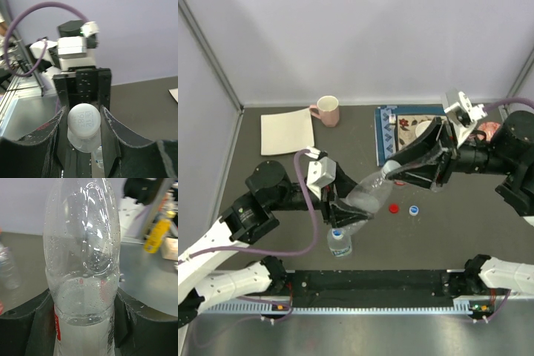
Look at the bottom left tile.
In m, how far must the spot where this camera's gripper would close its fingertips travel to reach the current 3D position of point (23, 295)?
0.465

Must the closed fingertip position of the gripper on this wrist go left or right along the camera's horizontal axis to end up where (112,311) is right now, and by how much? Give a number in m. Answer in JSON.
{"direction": "right", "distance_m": 0.021}

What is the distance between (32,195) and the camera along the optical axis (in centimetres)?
67.5

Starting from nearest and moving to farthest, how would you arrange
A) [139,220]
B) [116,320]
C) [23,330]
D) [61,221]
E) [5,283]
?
[23,330], [61,221], [116,320], [5,283], [139,220]

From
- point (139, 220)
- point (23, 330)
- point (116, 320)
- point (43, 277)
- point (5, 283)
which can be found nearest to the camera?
point (23, 330)

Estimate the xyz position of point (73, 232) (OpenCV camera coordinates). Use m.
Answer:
(-0.009, -0.020, 0.083)

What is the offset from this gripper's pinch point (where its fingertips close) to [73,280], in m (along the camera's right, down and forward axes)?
(-0.005, -0.011, -0.059)

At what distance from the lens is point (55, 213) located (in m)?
0.085

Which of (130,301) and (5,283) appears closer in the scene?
(130,301)

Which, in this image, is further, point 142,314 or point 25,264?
point 25,264

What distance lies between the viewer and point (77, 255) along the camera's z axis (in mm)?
86

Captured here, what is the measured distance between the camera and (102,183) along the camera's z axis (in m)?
0.088

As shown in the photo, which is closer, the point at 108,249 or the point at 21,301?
the point at 108,249

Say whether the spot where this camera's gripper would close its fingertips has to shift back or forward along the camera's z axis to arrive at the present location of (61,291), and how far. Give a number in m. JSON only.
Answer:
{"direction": "back", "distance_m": 0.055}

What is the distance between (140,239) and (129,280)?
32.5 cm

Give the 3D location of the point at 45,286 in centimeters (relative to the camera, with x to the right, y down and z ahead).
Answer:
(-17.3, 7.9, 57.4)

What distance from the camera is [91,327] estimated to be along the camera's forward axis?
0.091 m

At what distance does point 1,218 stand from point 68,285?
859 millimetres

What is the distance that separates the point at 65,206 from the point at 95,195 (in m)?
0.018

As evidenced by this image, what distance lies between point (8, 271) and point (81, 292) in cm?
46.5

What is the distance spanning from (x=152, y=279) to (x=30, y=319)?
67.8 centimetres

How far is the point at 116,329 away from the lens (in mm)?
112

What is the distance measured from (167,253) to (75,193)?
77.7 cm

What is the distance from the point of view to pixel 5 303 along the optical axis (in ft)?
1.654

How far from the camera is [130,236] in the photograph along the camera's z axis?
0.848 meters

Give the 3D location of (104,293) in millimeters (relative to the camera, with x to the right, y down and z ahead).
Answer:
(10, 17, 93)

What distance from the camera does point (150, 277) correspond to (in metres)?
0.676
